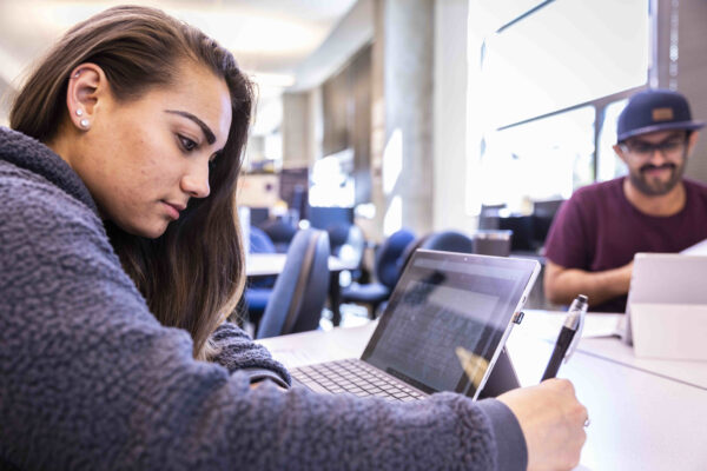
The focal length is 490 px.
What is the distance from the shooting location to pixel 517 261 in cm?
66

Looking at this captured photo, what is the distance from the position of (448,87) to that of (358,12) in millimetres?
1830

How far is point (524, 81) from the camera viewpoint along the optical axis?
109 inches

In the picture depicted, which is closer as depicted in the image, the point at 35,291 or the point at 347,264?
the point at 35,291

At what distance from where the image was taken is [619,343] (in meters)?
1.08

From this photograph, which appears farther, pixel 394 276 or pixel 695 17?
pixel 394 276

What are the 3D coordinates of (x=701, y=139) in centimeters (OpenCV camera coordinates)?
(152, -42, 212)

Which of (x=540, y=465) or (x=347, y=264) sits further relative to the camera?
(x=347, y=264)

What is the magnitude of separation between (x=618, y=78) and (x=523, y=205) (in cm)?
118

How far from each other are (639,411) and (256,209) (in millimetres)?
4577

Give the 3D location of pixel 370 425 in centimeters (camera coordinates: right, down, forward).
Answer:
(1, 14, 36)

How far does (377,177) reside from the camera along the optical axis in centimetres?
550

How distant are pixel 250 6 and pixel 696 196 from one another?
5188 millimetres

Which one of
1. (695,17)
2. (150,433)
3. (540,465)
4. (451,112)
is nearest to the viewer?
(150,433)

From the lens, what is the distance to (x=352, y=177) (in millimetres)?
7348

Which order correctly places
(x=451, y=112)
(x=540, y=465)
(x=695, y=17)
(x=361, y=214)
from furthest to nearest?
(x=361, y=214) → (x=451, y=112) → (x=695, y=17) → (x=540, y=465)

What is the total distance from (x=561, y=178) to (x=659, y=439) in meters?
3.21

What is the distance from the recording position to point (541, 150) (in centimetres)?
361

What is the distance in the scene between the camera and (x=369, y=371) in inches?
31.6

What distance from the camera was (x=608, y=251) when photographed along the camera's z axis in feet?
6.00

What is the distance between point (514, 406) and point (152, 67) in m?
0.58

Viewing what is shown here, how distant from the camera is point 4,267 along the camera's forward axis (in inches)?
13.7

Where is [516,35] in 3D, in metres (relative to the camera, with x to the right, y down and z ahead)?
(0.72, -0.88, 2.14)
